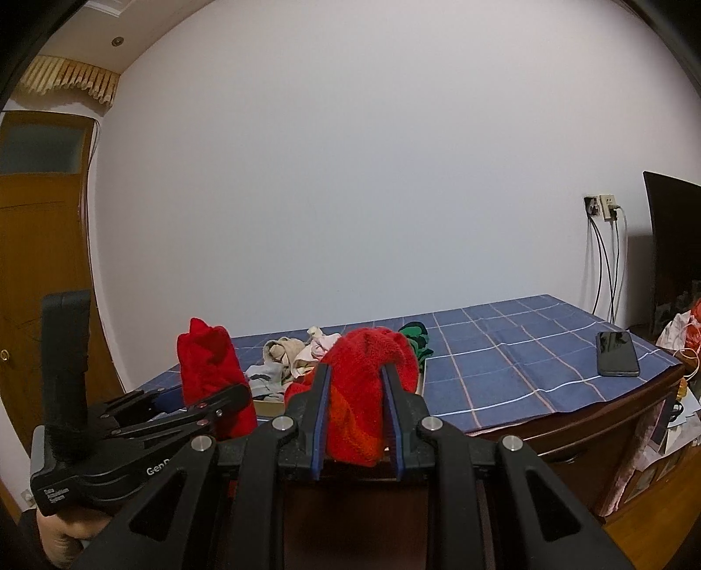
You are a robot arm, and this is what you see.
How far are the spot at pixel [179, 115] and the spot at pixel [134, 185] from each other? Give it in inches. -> roughly 16.1 in
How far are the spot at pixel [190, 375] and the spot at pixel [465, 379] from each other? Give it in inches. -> roughly 14.4 in
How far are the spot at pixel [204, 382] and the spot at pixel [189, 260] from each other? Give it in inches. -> roughly 37.1 in
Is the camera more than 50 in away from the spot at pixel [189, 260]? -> no
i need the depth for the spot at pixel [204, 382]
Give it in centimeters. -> roughly 16.5 cm
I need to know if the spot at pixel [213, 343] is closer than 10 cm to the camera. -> no
